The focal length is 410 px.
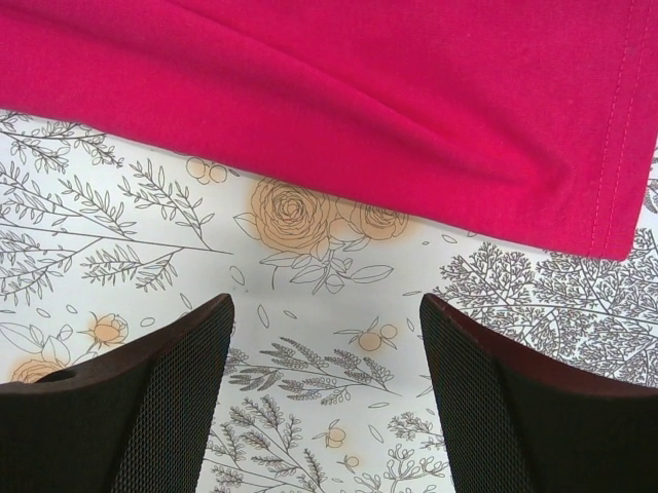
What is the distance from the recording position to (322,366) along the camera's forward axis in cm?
21.0

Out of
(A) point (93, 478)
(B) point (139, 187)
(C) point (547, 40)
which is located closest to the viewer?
(A) point (93, 478)

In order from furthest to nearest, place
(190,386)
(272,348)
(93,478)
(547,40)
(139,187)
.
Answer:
(272,348) → (139,187) → (547,40) → (190,386) → (93,478)

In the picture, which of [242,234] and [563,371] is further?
[242,234]

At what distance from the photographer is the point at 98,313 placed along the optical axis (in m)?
0.21

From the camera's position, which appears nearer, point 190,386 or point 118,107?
point 190,386

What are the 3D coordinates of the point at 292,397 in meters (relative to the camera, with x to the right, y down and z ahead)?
(-0.020, 0.079, 0.216)

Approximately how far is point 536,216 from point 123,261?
0.20m

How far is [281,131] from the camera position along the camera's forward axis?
0.17 metres

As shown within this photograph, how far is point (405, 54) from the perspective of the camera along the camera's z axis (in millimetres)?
166

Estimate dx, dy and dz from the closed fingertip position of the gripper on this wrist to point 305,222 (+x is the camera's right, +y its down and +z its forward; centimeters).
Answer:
(-1.0, -3.3, 4.1)

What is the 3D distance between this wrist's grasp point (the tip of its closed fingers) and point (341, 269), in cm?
4.8

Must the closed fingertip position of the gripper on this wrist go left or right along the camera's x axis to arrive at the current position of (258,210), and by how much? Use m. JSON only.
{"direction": "left", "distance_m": 0.032}

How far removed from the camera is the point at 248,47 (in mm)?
164

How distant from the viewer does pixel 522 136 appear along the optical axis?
17.4cm

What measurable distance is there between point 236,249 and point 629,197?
0.594ft

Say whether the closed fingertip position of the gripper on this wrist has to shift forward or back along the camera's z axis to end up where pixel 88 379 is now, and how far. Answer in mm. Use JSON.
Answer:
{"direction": "back", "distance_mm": 78}

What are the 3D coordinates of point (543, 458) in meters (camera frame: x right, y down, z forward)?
(0.034, 0.033, 0.064)

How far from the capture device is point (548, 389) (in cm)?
6.4

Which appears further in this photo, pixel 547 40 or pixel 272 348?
pixel 272 348

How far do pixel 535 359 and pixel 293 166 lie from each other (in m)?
0.13

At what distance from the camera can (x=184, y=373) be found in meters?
0.10

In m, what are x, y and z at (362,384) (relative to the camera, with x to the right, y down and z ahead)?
(0.017, 0.071, 0.213)

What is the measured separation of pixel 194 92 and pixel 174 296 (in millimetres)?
98

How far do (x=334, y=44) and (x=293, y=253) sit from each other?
93 mm

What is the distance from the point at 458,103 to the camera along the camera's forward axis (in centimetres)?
17.1

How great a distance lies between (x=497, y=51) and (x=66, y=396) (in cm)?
18.4
